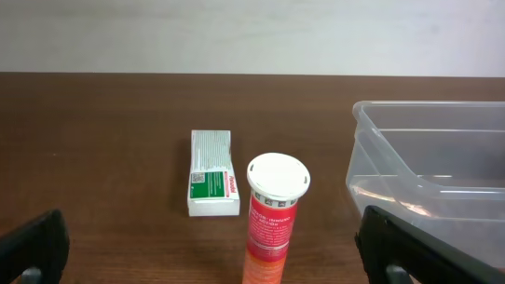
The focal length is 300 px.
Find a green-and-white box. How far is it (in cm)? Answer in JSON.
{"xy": [213, 198], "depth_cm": 29.4}
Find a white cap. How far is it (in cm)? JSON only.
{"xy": [278, 173], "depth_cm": 16.3}
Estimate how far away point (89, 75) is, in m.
0.61
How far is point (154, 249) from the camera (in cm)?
27.6
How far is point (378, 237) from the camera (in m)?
0.08
